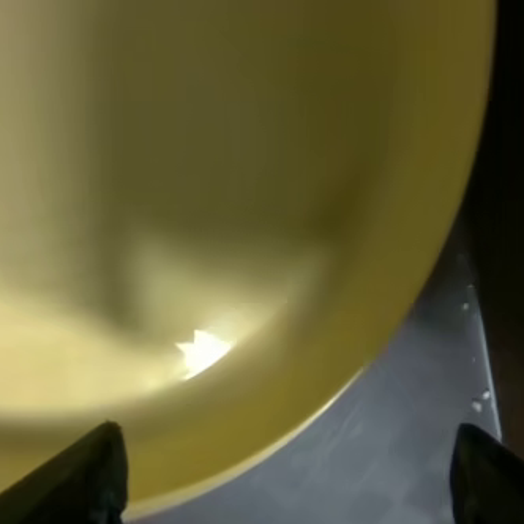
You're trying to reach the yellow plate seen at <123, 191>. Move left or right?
Left, that's it.

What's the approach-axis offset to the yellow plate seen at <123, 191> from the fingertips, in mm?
35 mm along the approach axis.

